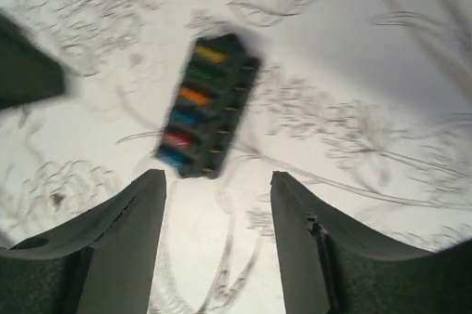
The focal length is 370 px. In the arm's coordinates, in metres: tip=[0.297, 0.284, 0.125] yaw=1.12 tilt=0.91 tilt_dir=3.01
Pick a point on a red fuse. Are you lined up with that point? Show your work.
Red fuse: at (179, 139)
Going straight down, the gripper lands at: (277, 155)
Error right in the picture ~ -0.059 m
Error up in the picture ~ 0.011 m
Picture right, in the arm's axes = (cos(yaw), sin(yaw)) = (cos(1.12), sin(1.12)) = (0.436, 0.900)
Picture up, in the arm's axes = (-sin(yaw), cos(yaw)) = (-0.900, 0.436)
Move = error right * picture right + error up * picture up = -0.059 * (0.436, 0.900) + 0.011 * (-0.900, 0.436) = (-0.036, -0.048) m
New position = tip + move = (0.297, 0.284) + (-0.036, -0.048) = (0.261, 0.236) m
Length of the move = sqrt((-0.036)**2 + (-0.048)**2) = 0.060 m
Lined up (within 0.02 m)? 0.060 >= 0.02, so no
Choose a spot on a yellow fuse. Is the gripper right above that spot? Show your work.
Yellow fuse: at (216, 58)
Going straight down, the gripper lands at: (277, 155)
Error right in the picture ~ -0.031 m
Error up in the picture ~ 0.065 m
Picture right, in the arm's axes = (cos(yaw), sin(yaw)) = (cos(1.12), sin(1.12)) = (0.436, 0.900)
Picture up, in the arm's axes = (-sin(yaw), cos(yaw)) = (-0.900, 0.436)
Move = error right * picture right + error up * picture up = -0.031 * (0.436, 0.900) + 0.065 * (-0.900, 0.436) = (-0.072, 0.000) m
New position = tip + move = (0.297, 0.284) + (-0.072, 0.000) = (0.225, 0.284) m
Length of the move = sqrt((-0.072)**2 + 0.000**2) = 0.072 m
Lined up (within 0.02 m)? 0.072 >= 0.02, so no
